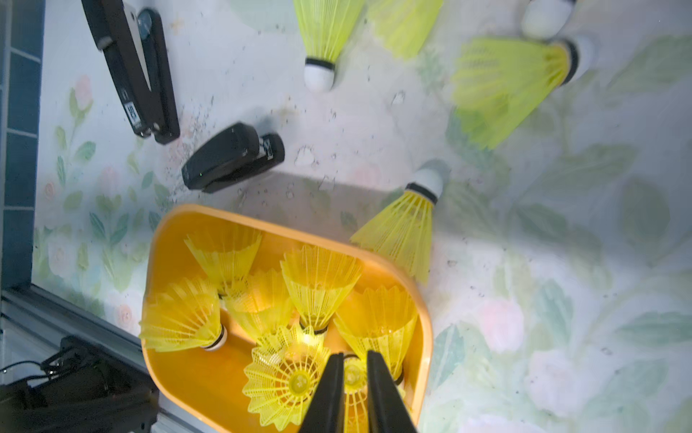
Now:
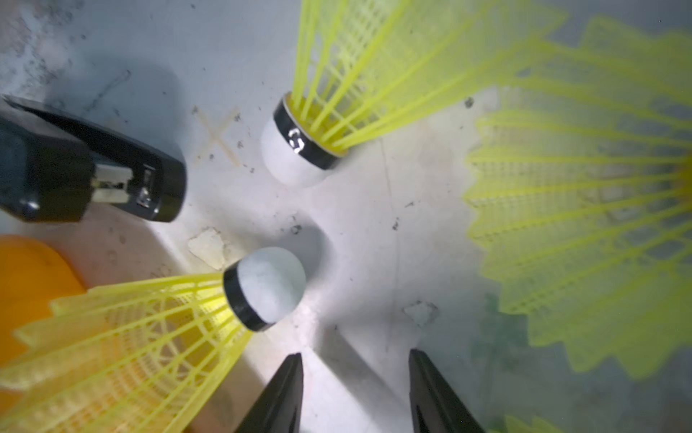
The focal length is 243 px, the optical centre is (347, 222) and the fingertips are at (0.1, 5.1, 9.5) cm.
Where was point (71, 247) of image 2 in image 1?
[244, 214]
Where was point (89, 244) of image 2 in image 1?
[251, 208]
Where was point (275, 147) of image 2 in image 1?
[311, 72]
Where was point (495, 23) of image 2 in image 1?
out of view
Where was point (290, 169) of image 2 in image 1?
[319, 77]
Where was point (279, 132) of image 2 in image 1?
[309, 65]
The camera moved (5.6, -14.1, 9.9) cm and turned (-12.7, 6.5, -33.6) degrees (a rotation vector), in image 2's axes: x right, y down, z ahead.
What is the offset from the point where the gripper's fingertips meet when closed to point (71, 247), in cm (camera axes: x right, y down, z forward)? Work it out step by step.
Match in image 1: (244, 214)
Lens distortion: small
Without the rotation = (244, 214) rotated by (12.7, -6.5, 33.6) degrees = (245, 88)
Disparity in x = 245 - 71 = 174 px
Pixels from centre = 245 - 347 = -102 px
Depth = (focal length * move right - pixels from centre * move ahead) / disparity = (243 * 5.6 - (-102) * 9.9) / 174 = (1360.8 - (-1009.8)) / 174 = 2370.6 / 174 = 13.6 cm
Right of the camera = (x - centre x) * depth / focal length = (71 - 347) * 13.6 / 243 = -15.4 cm
Down from the camera = (y - centre y) * depth / focal length = (247 - 222) * 13.6 / 243 = 1.4 cm
Offset = (right, down, depth) - fingertips = (-15.4, 1.4, 13.6) - (0.1, 5.1, 9.5) = (-15.5, -3.7, 4.1) cm
Between the fingers? no
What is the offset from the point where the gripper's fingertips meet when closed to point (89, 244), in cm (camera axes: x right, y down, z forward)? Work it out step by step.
Match in image 1: (251, 208)
Lens distortion: small
Without the rotation = (251, 208) rotated by (12.7, -6.5, 33.6) degrees = (255, 87)
Disparity in x = 255 - 89 = 166 px
Pixels from centre = 255 - 347 = -92 px
Depth = (focal length * move right - pixels from centre * move ahead) / disparity = (243 * 5.6 - (-92) * 9.9) / 166 = (1360.8 - (-910.8)) / 166 = 2271.6 / 166 = 13.7 cm
Right of the camera = (x - centre x) * depth / focal length = (89 - 347) * 13.7 / 243 = -14.5 cm
Down from the camera = (y - centre y) * depth / focal length = (244 - 222) * 13.7 / 243 = 1.2 cm
Offset = (right, down, depth) - fingertips = (-14.5, 1.2, 13.7) - (0.1, 5.1, 9.5) = (-14.6, -3.9, 4.2) cm
Between the fingers? no
